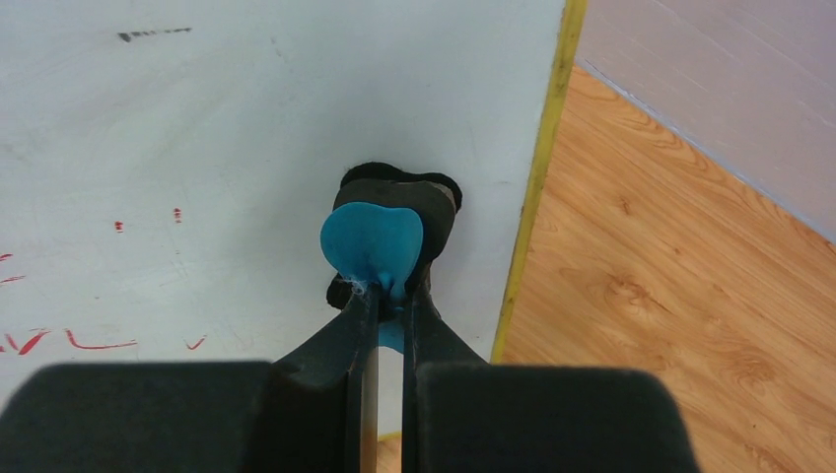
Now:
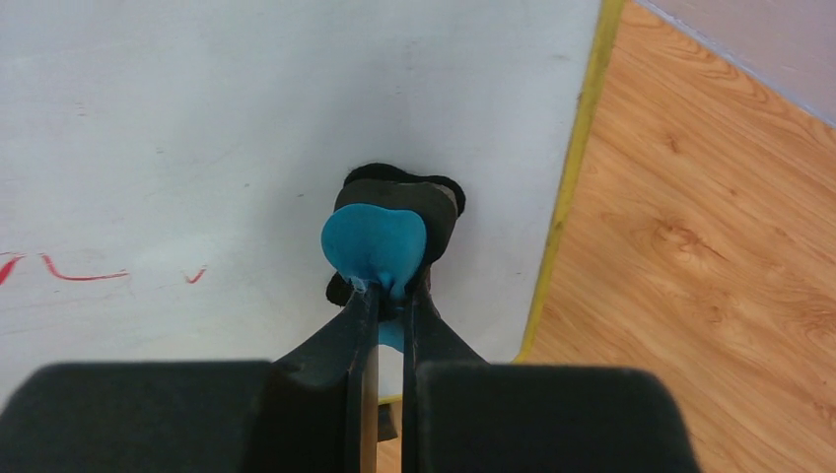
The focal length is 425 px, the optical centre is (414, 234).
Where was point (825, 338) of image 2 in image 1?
[755, 385]
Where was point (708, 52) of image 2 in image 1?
[656, 124]
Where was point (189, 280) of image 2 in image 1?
[190, 347]
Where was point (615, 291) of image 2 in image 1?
[571, 340]
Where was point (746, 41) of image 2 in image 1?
[688, 118]
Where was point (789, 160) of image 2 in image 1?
[725, 223]
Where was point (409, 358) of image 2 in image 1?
on the gripper
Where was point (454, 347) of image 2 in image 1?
on the gripper
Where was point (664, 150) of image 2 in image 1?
[617, 211]
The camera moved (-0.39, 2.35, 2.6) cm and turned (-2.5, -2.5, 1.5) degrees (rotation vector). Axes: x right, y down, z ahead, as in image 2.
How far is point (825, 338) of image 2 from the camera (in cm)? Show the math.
In image 1: (755, 385)
Lens distortion: small
Corrected for the turn = (755, 385) rotated by (2.5, 2.5, -1.5) degrees = (785, 360)
Parallax in x = 785 - 825 = -40 px
Pixels from centre = 785 - 414 = 371 px
Depth = (focal length * move right - pixels from centre * move ahead) / parallax = (425 * (-0.39) - 371 * 2.6) / (-40) = (-165.75 - 964.6) / (-40) = -1130.35 / (-40) = 28.3 cm
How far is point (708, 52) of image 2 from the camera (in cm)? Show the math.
In image 1: (656, 124)
Lens distortion: small
Corrected for the turn = (656, 124) rotated by (2.5, 2.5, -1.5) degrees = (681, 94)
Parallax in y = 94 - 52 = 42 px
Pixels from centre = 94 - 234 = -140 px
Depth = (focal length * move down - pixels from centre * move ahead) / parallax = (425 * 2.35 - (-140) * 2.6) / 42 = (998.75 - (-364)) / 42 = 1362.75 / 42 = 32.4 cm
